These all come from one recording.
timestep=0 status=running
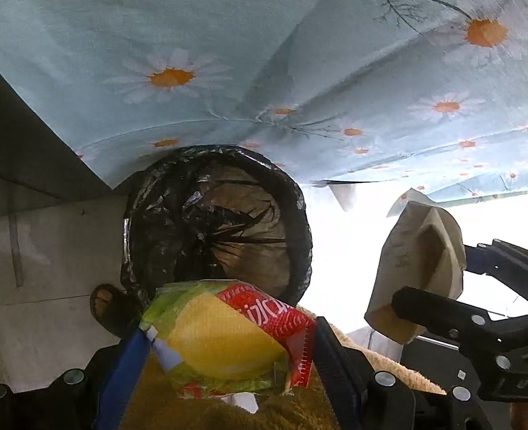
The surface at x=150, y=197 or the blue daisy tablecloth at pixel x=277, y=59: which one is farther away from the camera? the surface at x=150, y=197
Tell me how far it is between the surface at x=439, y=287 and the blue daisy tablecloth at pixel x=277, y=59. 0.151 m
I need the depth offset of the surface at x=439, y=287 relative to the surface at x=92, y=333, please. -0.549 m
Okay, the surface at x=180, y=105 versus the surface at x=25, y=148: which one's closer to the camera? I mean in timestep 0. the surface at x=180, y=105
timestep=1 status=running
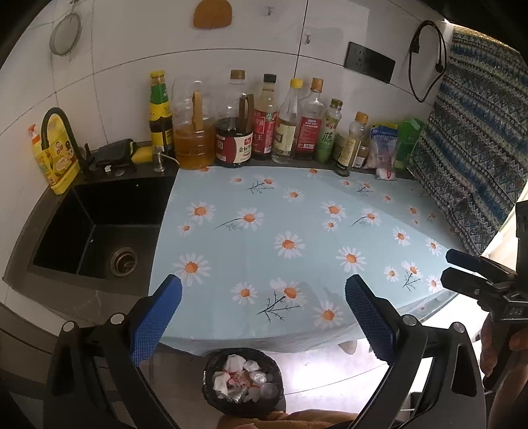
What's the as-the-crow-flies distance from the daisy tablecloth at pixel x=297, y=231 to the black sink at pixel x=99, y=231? 0.664 m
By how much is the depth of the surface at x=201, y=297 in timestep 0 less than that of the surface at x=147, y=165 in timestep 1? 0.406 m
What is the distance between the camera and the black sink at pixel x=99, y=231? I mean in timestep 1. 0.543 m
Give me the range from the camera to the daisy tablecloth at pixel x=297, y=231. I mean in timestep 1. 0.409 m
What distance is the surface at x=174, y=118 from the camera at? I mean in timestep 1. 0.419 m
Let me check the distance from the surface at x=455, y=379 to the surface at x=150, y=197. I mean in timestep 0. 1.190 m
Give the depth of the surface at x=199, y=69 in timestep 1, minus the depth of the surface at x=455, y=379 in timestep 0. -0.382 m
